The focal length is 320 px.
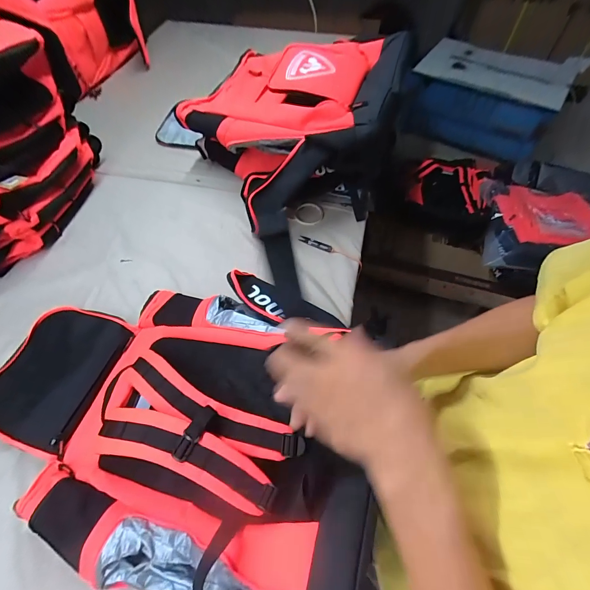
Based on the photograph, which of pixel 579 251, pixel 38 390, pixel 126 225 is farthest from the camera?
pixel 126 225

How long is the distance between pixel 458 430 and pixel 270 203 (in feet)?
2.288

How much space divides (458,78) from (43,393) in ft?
9.155

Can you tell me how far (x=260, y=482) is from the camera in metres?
0.427

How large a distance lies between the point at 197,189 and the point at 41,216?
0.407 metres

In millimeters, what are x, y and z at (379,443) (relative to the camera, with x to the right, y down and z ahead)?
(66, 117, 248)

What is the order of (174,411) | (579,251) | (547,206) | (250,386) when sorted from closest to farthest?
(579,251)
(174,411)
(250,386)
(547,206)

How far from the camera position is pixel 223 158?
98.5cm

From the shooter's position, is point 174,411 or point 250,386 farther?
point 250,386

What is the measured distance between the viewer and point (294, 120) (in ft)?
2.840

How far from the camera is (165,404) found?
50.5 centimetres

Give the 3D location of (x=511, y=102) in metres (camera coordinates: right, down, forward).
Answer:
(1.430, -1.272, 2.088)

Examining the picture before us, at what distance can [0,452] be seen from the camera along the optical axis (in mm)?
611

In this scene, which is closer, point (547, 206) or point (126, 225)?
point (126, 225)

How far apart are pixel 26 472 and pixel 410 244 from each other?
154.4cm

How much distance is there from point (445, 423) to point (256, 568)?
0.953ft

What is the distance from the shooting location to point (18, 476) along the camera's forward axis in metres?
0.592

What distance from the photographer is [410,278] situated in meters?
1.513

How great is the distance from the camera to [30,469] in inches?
23.52

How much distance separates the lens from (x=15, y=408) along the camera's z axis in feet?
2.085

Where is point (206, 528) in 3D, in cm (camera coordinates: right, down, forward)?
(-13.0, 34.4, 46.5)

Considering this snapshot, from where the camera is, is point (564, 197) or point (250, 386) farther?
point (564, 197)

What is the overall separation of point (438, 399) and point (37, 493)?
668mm
